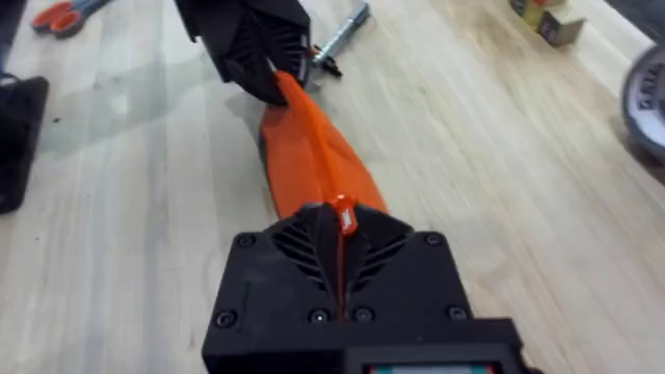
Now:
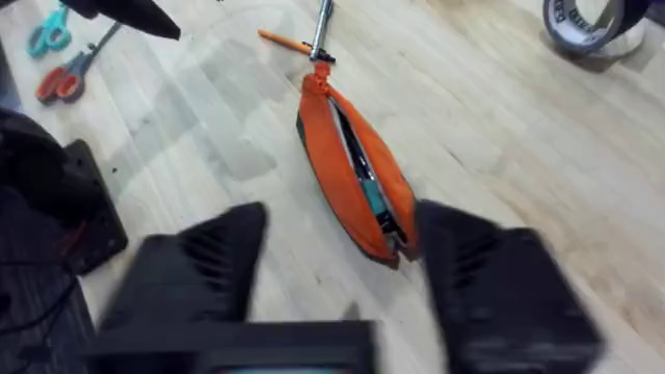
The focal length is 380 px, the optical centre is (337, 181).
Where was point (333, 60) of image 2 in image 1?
[338, 75]
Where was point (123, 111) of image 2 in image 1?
[101, 63]
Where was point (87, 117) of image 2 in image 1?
[66, 58]
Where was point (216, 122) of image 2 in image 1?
[183, 103]
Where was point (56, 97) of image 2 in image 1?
[48, 29]
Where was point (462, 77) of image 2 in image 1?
[488, 141]
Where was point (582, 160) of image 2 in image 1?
[619, 311]
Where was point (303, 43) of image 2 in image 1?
[314, 45]
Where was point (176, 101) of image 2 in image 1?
[156, 68]
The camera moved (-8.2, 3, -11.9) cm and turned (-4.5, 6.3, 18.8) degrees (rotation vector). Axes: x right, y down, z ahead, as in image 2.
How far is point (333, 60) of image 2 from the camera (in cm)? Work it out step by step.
In image 1: (338, 75)
Lens distortion: small
Corrected for the turn = (338, 75) rotated by (4.5, -6.3, -18.8) degrees = (256, 54)
Parallax in x = 256 - 333 = -77 px
Pixels from centre = 256 - 337 = -81 px
Depth = (focal length · move right - pixels from centre · move ahead) / parallax = (380 · (-8.2) - (-81) · (-11.9)) / (-77) = (-3116 - 963.9) / (-77) = -4079.9 / (-77) = 53.0 cm
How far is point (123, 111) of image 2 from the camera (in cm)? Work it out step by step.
In image 1: (101, 63)
Lens distortion: small
Corrected for the turn = (101, 63) rotated by (4.5, -6.3, -18.8) degrees = (-1, 118)
Parallax in x = -1 - 123 = -124 px
Pixels from centre = -1 - 337 = -338 px
Depth = (focal length · move right - pixels from centre · move ahead) / parallax = (380 · (-8.2) - (-338) · (-11.9)) / (-124) = (-3116 - 4022.2) / (-124) = -7138.2 / (-124) = 57.6 cm
